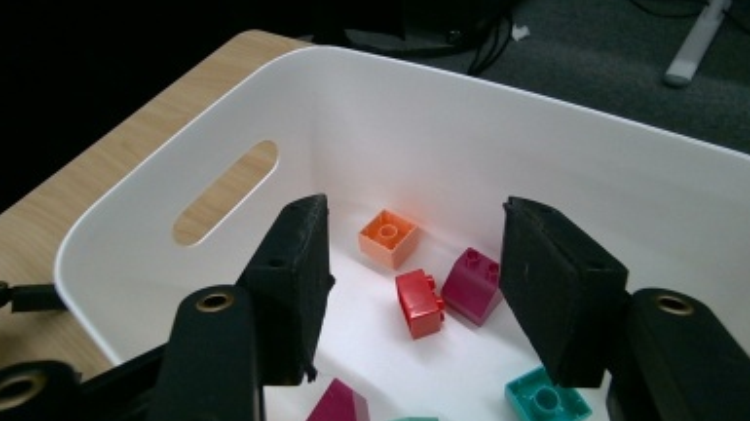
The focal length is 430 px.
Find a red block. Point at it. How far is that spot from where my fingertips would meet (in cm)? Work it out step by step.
Where the fingertips would meet: pixel (414, 240), depth ≈ 11.2 cm
Red block: pixel (423, 306), depth ≈ 25.8 cm
Forward = object depth - fingertip depth = 25.8 - 11.2 = 14.6 cm
Right of the fingertips ≈ 1.7 cm
Down from the fingertips ≈ 4.9 cm
Straight-line distance = √(forward² + right² + down²) = √(14.6² + 1.7² + 4.9²) = 15.5 cm
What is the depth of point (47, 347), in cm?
33.0
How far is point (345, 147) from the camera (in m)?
0.290
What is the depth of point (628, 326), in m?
0.070
